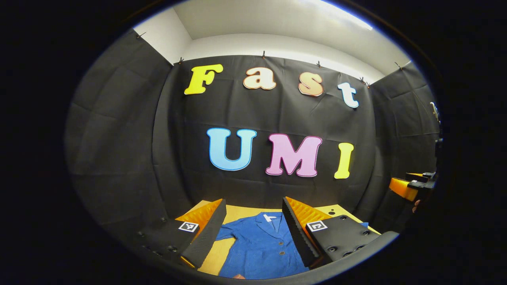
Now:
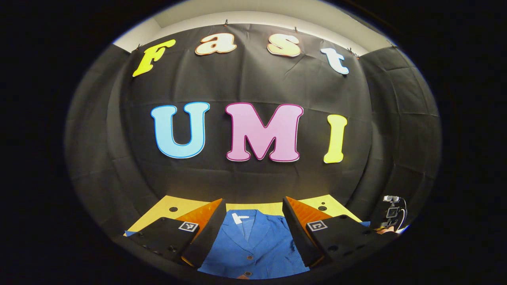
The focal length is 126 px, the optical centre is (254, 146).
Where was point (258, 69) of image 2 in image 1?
[292, 107]
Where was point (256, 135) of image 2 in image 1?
[289, 157]
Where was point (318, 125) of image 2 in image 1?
[331, 151]
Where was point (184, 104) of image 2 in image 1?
[237, 130]
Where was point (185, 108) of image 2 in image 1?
[238, 133]
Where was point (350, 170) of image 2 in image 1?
[355, 184]
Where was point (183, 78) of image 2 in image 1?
[235, 107]
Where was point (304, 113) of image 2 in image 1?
[322, 143]
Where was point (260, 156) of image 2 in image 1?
[289, 172]
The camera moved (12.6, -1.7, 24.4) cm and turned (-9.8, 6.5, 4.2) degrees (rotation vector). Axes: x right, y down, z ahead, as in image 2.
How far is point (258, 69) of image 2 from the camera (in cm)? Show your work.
Same point in image 1: (292, 107)
Lens distortion: too large to triangulate
Estimated depth: about 51.8 cm
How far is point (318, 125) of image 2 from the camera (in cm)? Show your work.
Same point in image 1: (331, 151)
Lens distortion: too large to triangulate
Estimated depth: about 58.0 cm
